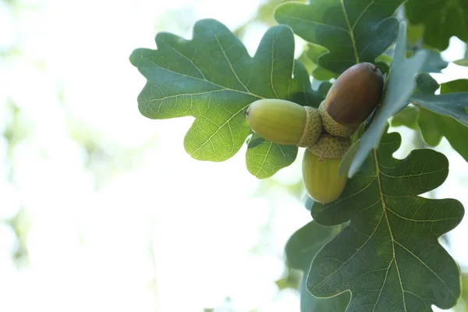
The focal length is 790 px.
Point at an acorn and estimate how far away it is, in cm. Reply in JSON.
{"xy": [285, 122], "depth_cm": 30.5}
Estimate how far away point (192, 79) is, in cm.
33.6
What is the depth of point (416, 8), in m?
0.435
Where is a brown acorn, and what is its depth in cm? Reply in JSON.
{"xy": [352, 99], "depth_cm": 29.4}
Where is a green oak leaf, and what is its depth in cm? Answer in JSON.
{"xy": [221, 86], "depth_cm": 33.5}
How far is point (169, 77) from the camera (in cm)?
33.6
